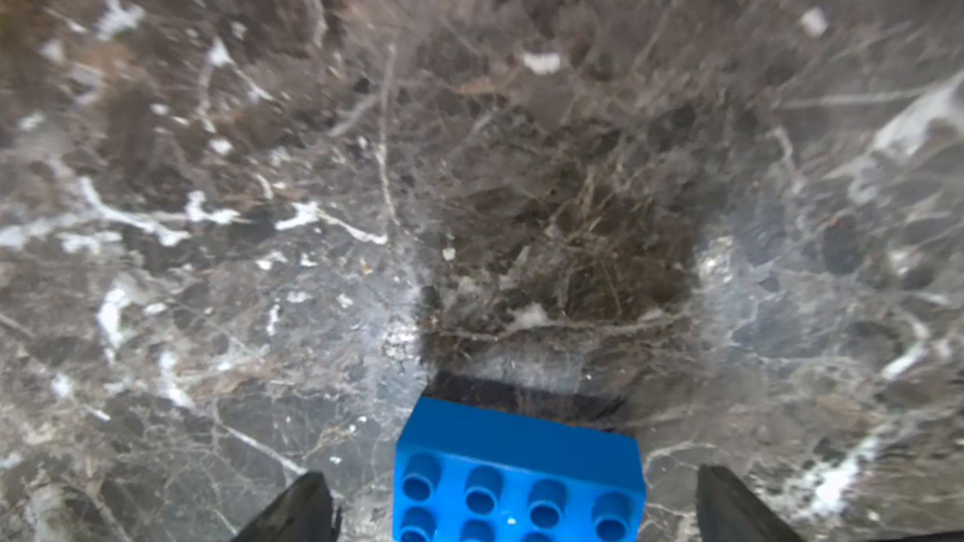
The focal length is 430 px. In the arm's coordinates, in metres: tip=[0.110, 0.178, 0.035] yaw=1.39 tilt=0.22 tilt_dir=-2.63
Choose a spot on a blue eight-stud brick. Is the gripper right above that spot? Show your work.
Blue eight-stud brick: pixel (518, 497)
Where the gripper would land: (528, 434)
Error right in the picture ~ -0.001 m
Error up in the picture ~ -0.011 m
Picture right, in the arm's axes = (cos(yaw), sin(yaw)) = (cos(1.39), sin(1.39)) = (0.180, 0.984)
Picture up, in the arm's axes = (-sin(yaw), cos(yaw)) = (-0.984, 0.180)
Move = error right * picture right + error up * picture up = -0.001 * (0.180, 0.984) + (-0.011) * (-0.984, 0.180) = (0.011, -0.003) m
New position = tip + move = (0.110, 0.178) + (0.011, -0.003) = (0.121, 0.175) m
Length of the move = sqrt(0.011**2 + (-0.003)**2) = 0.011 m
Lined up (within 0.02 m)? 0.011 < 0.02, so yes
